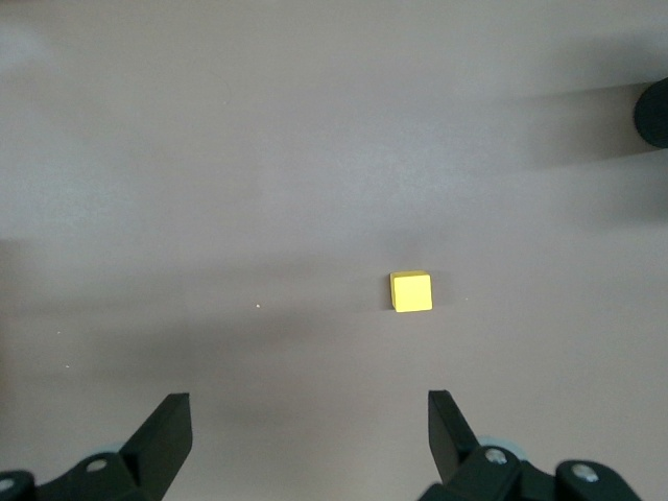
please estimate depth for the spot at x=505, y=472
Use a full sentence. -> The distance between the lens and the spot at x=505, y=472 is 9.8 centimeters.
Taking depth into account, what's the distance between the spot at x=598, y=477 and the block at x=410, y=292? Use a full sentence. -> The distance separating the spot at x=598, y=477 and the block at x=410, y=292 is roughly 46.0 centimeters.
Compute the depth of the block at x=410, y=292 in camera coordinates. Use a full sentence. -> The z-distance from the camera to the block at x=410, y=292 is 55.1 centimeters.
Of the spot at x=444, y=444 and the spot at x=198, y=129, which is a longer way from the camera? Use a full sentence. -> Between the spot at x=444, y=444 and the spot at x=198, y=129, the more distant from the lens is the spot at x=198, y=129.
